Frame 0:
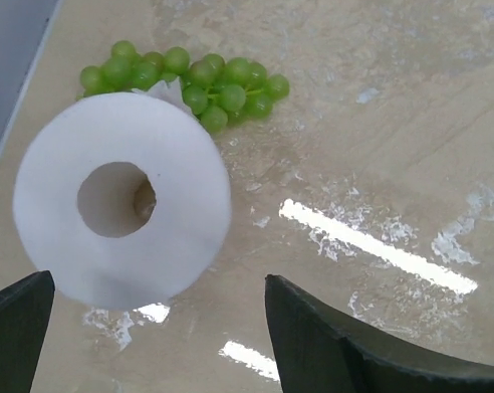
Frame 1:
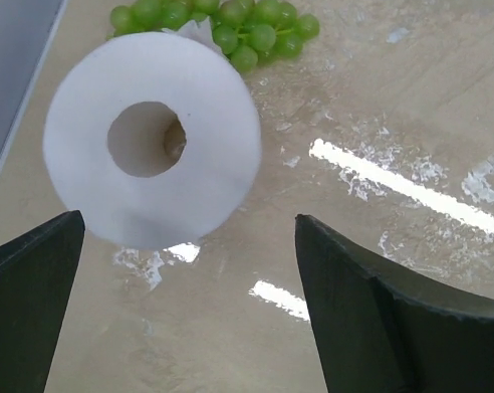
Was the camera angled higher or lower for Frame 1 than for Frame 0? lower
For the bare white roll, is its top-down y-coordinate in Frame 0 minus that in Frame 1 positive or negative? positive
